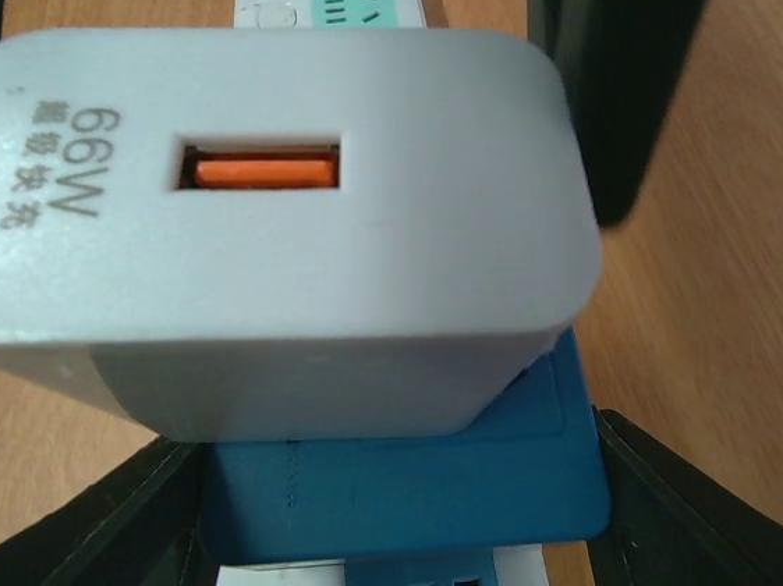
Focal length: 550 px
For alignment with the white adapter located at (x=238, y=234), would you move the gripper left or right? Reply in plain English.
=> With the gripper as reference, the white adapter located at (x=238, y=234) sits to the left.
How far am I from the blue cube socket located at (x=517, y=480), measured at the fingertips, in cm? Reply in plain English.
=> The distance from the fingertips to the blue cube socket located at (x=517, y=480) is 2.1 centimetres.
